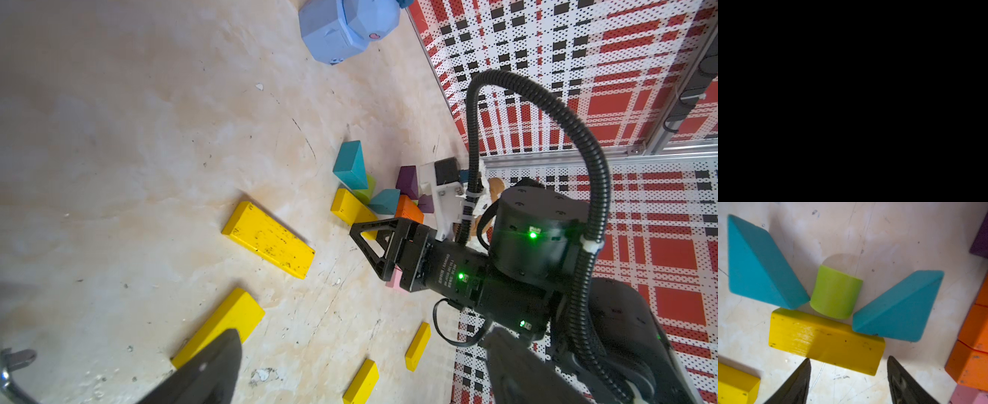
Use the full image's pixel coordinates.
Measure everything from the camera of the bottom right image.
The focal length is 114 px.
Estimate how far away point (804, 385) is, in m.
0.086
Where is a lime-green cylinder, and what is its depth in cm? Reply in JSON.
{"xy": [835, 293], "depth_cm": 8.0}
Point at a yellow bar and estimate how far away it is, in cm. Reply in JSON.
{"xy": [825, 340], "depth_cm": 8.7}
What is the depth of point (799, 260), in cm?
9.2
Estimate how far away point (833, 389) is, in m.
0.116
